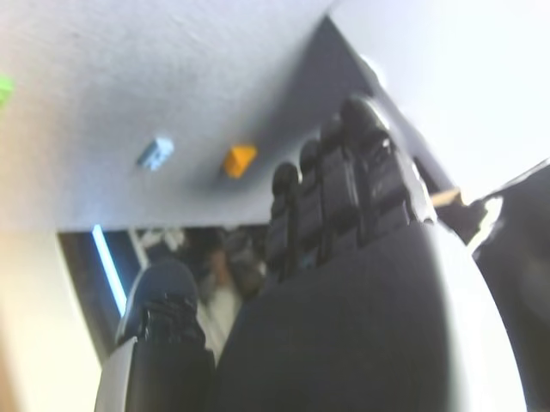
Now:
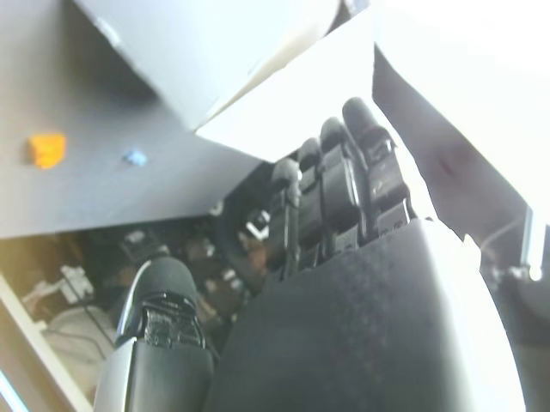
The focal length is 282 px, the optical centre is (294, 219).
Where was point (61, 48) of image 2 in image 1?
[291, 72]
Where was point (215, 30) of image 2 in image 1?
[513, 82]
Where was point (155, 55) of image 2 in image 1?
[429, 99]
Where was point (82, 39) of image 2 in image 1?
[311, 64]
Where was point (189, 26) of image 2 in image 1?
[479, 73]
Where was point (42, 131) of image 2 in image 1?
[242, 143]
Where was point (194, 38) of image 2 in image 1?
[483, 87]
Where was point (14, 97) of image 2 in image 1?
[238, 113]
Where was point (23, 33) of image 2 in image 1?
[273, 57]
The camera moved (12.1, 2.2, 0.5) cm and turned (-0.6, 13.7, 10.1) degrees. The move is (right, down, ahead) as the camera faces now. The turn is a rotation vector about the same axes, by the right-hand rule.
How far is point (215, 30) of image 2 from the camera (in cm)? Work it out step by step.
Match in image 1: (513, 82)
Lens distortion: small
Corrected for the turn = (513, 82) rotated by (0.6, -13.7, -10.1) degrees = (399, 70)
Disparity in x = 399 - 215 = 184 px
Pixels from centre = 399 - 294 = 105 px
Depth = (focal length * move right - pixels from centre * move ahead) / disparity = (282 * 12.1 - 105 * 0.5) / 184 = (3412.2 - 52.5) / 184 = 3359.7 / 184 = 18.3 cm
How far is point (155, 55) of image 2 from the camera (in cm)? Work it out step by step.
Match in image 1: (429, 99)
Lens distortion: small
Corrected for the turn = (429, 99) rotated by (0.6, -13.7, -10.1) degrees = (333, 89)
Disparity in x = 333 - 155 = 178 px
Pixels from centre = 333 - 294 = 39 px
Depth = (focal length * move right - pixels from centre * move ahead) / disparity = (282 * 12.1 - 39 * 0.5) / 178 = (3412.2 - 19.5) / 178 = 3392.7 / 178 = 19.1 cm
